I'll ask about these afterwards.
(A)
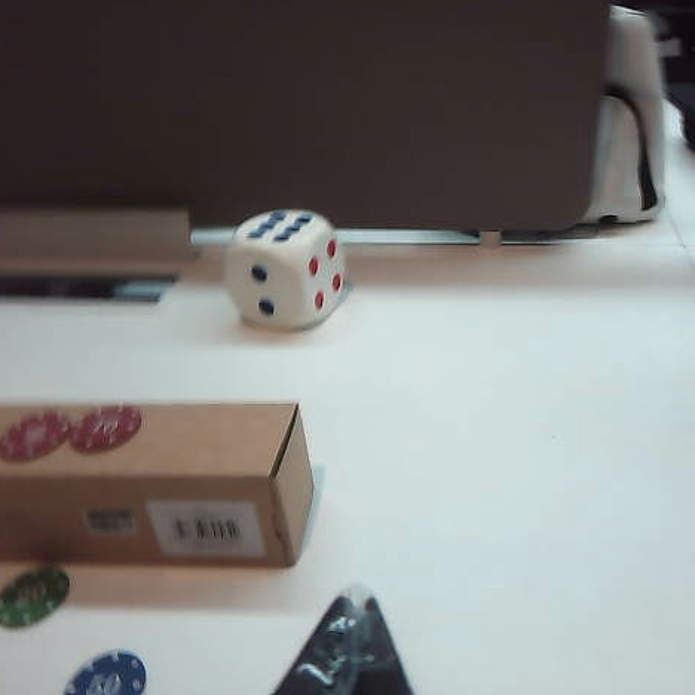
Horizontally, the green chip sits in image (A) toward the left.
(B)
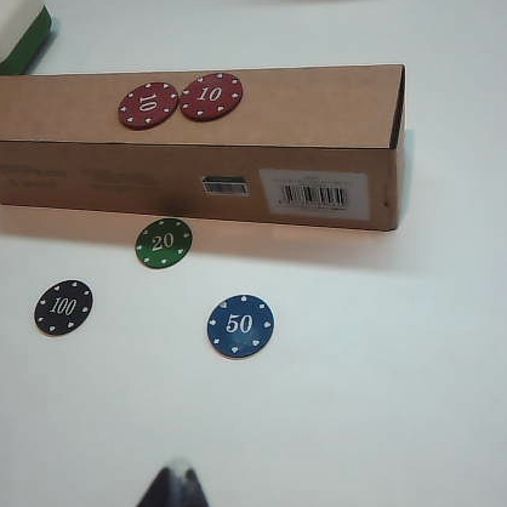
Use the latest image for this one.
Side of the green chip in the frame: left.
